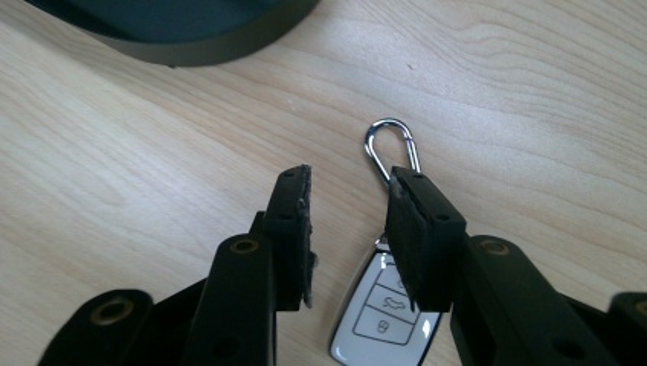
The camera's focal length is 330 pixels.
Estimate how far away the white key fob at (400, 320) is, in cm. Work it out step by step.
True size: about 3.8 cm
Edges: (347, 297), (434, 335)
Size in pixels = sqrt((434 - 347)^2 + (335 - 297)^2) = 95 px
Depth = focal length * true size / size in pixels = 330 * 3.8 / 95 = 13.2 cm
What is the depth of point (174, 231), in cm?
15.6
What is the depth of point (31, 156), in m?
0.155
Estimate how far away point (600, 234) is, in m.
0.157
